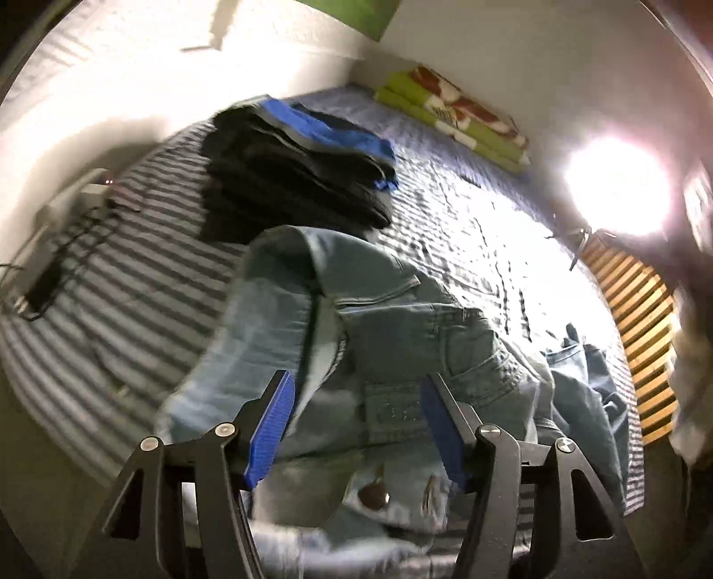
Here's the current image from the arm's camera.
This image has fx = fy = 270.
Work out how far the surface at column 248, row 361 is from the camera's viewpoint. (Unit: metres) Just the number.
0.221
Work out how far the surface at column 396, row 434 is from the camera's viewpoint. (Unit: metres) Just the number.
0.209
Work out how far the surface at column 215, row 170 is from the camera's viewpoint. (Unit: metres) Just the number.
0.259
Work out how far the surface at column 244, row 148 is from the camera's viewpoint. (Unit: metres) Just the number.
0.265
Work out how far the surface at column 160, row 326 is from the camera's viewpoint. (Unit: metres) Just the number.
0.234
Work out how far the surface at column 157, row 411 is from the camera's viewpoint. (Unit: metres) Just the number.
0.187
